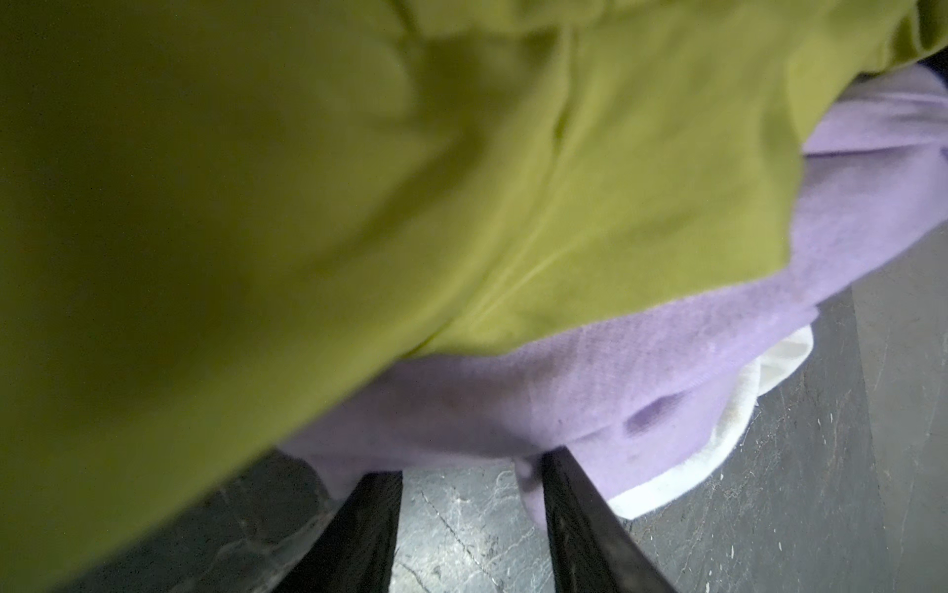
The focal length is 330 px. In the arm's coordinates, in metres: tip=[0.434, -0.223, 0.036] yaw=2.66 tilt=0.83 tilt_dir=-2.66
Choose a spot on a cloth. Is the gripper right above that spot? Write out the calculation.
Cloth: pixel (623, 388)
Going straight down, the gripper lands at: (471, 475)
Gap right in the picture ≈ 0.014 m
Gap up in the picture ≈ 0.024 m
Picture right, in the arm's axes = (cos(yaw), sin(yaw)) = (cos(2.66), sin(2.66)) = (-0.886, 0.463)
Picture up, in the arm's axes = (-sin(yaw), cos(yaw)) = (-0.463, -0.886)
Move = gap right × picture right + gap up × picture up = 0.014 × (-0.886, 0.463) + 0.024 × (-0.463, -0.886) = (-0.024, -0.015) m
Target = tip + move = (0.434, -0.223) + (-0.024, -0.015) = (0.410, -0.238) m
Distance to move = √((-0.024)² + (-0.015)²) = 0.028 m
Lined up (within 0.02 m)? 0.028 ≥ 0.02, so no
